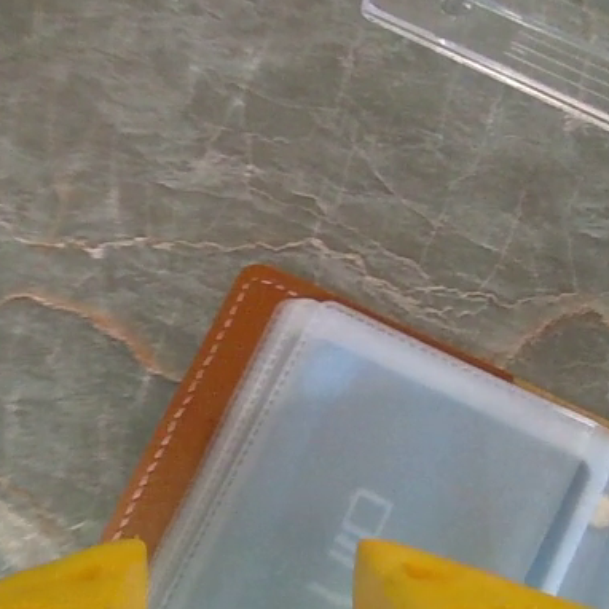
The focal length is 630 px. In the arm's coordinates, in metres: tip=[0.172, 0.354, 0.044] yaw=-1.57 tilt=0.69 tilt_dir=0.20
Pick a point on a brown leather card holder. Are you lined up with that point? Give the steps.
Brown leather card holder: at (193, 413)
Going straight down, the gripper lands at: (274, 550)
Offset right in the picture: about -0.017 m
Offset up in the picture: about 0.026 m
Picture right, in the arm's axes = (cos(yaw), sin(yaw)) = (cos(-1.57), sin(-1.57)) = (0.001, -1.000)
Picture up, in the arm's axes = (-sin(yaw), cos(yaw)) = (1.000, 0.001)
Move = offset right * picture right + offset up * picture up = -0.017 * (0.001, -1.000) + 0.026 * (1.000, 0.001) = (0.026, 0.017) m
Goal = tip + move = (0.172, 0.354) + (0.026, 0.017) = (0.198, 0.371) m
Length of the move = sqrt(0.026^2 + 0.017^2) = 0.031 m
Lined up (within 0.02 m)? 0.031 >= 0.02, so no
